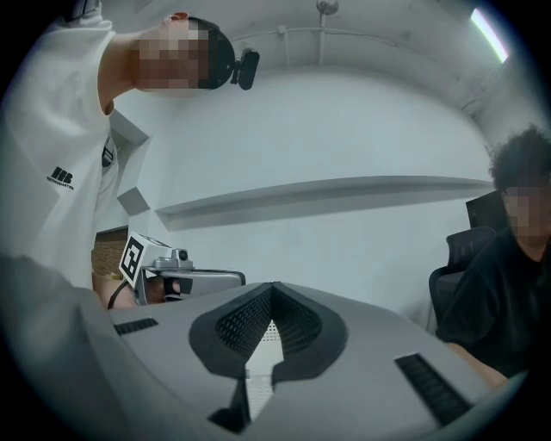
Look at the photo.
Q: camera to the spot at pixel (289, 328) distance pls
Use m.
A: 0.080 m.
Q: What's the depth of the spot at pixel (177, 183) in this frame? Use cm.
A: 79.3 cm.
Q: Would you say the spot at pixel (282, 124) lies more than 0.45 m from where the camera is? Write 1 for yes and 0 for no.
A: 1
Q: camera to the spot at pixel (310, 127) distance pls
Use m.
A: 0.822 m.
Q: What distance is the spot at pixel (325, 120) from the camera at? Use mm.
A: 838 mm.
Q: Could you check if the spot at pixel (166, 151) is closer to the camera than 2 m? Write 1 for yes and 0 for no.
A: 1
